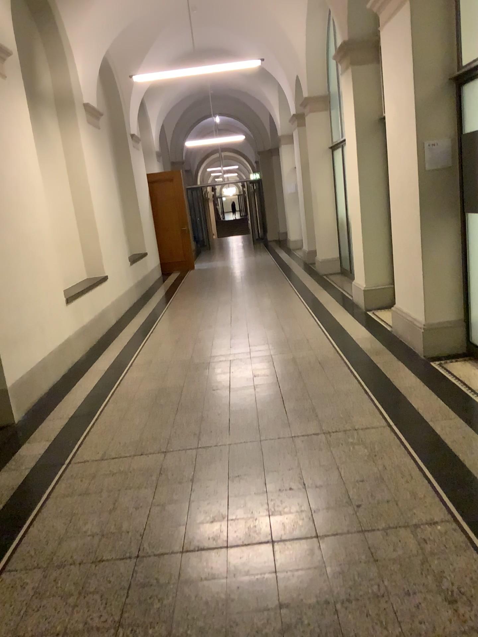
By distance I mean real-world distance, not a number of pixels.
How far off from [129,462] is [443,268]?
2921 mm

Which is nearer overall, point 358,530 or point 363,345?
point 358,530

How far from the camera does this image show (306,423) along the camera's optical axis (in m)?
3.51

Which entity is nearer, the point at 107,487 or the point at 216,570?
the point at 216,570

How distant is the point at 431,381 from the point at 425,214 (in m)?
1.34

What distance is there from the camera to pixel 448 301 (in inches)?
175

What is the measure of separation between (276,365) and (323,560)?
264cm

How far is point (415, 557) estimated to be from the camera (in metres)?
2.13

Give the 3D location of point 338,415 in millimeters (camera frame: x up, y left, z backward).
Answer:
(-664, -662, -3562)

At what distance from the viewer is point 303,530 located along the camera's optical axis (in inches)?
94.0

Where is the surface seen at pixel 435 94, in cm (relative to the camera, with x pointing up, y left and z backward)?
(171, -151, -409)

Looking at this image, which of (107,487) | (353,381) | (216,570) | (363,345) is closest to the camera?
(216,570)

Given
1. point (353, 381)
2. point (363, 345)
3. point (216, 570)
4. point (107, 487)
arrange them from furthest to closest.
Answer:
point (363, 345) → point (353, 381) → point (107, 487) → point (216, 570)

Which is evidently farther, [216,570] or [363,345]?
[363,345]

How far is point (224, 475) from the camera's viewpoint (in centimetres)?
296

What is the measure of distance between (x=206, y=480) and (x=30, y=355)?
2337 mm

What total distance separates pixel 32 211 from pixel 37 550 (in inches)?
128

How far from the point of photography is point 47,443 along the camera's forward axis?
3652mm

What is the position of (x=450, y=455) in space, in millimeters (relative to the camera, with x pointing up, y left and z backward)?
(-747, -1133, -2854)

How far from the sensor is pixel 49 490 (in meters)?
2.99

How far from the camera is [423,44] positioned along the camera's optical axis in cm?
400

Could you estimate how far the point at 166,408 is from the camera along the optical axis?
13.4 feet

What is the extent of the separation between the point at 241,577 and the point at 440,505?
99 cm
